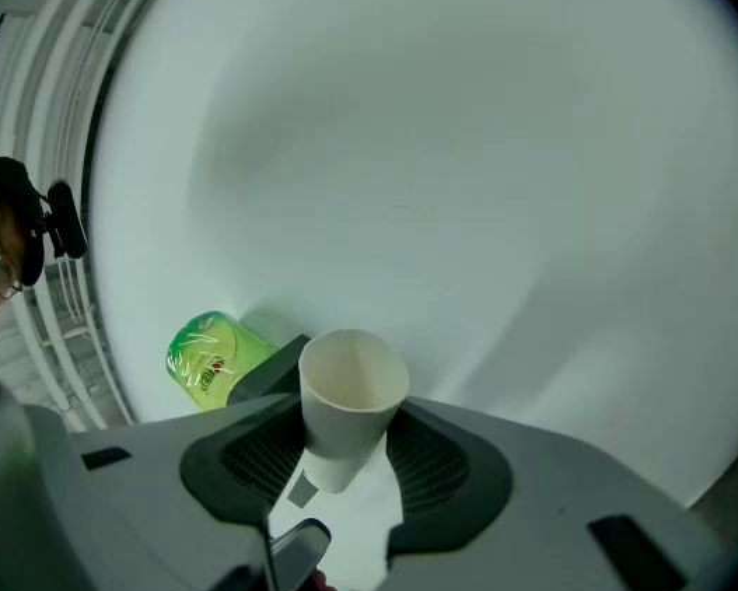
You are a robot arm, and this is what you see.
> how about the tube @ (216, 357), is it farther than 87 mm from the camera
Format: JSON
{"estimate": true}
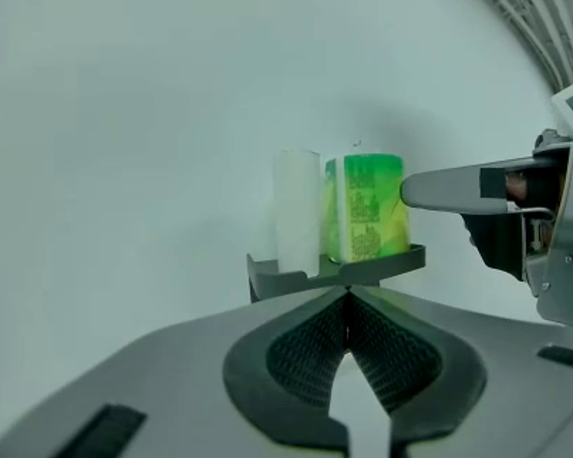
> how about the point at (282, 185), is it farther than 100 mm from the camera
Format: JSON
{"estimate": true}
